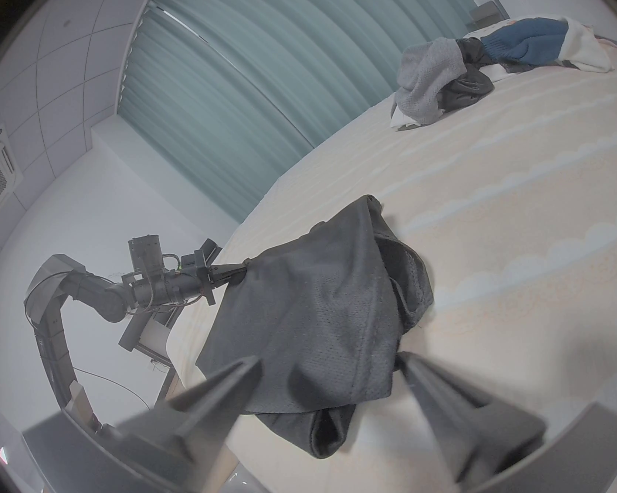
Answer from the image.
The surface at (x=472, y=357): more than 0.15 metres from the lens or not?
no
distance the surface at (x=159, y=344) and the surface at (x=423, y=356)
2.68 metres
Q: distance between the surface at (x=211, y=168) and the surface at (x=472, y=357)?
2.55 metres
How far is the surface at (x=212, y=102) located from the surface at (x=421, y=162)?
2.05 metres
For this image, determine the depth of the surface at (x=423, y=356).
0.08 metres
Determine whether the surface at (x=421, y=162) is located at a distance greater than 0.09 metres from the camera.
yes
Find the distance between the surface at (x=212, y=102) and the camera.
1.46 metres
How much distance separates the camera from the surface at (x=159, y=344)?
1.75 metres
